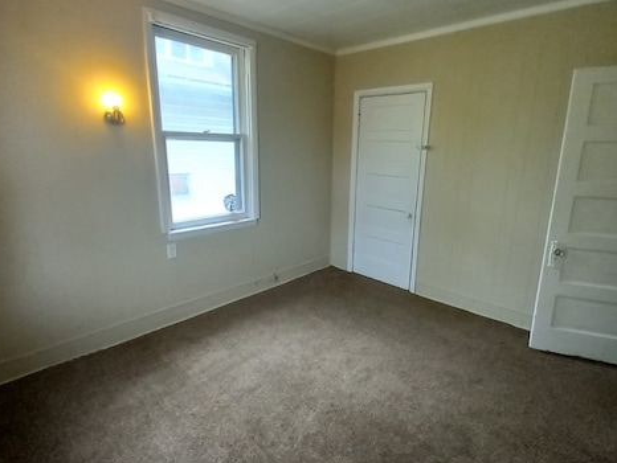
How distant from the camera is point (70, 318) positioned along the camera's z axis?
96.1 inches

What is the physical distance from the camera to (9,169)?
2.07 m

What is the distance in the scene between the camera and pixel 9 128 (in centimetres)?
204

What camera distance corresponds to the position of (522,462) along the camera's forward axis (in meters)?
1.63

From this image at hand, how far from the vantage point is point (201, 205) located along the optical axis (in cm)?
307

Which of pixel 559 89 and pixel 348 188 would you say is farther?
pixel 348 188

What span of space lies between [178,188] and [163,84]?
2.72ft

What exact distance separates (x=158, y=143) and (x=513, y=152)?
2.88 m

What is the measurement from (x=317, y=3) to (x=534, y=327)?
304 centimetres

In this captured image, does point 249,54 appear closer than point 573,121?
No

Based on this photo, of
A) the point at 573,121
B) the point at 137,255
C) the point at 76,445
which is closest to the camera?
the point at 76,445

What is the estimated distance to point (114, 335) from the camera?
2655 mm

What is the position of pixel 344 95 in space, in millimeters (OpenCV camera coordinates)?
(432, -1569, 3740)

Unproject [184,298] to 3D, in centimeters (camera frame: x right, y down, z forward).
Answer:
(-109, 58, 303)

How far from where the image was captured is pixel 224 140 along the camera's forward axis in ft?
10.1

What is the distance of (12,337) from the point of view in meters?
2.24

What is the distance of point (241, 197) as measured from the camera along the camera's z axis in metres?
3.33

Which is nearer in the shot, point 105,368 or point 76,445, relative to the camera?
point 76,445

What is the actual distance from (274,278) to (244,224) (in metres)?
0.78

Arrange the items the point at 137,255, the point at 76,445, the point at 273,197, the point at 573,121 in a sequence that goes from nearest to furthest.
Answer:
the point at 76,445, the point at 573,121, the point at 137,255, the point at 273,197

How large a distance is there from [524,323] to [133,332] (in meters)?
3.29

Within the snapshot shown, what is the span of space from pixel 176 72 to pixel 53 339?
7.09 ft

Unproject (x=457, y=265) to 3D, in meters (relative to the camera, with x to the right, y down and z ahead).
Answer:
(1.47, 0.32, 3.18)
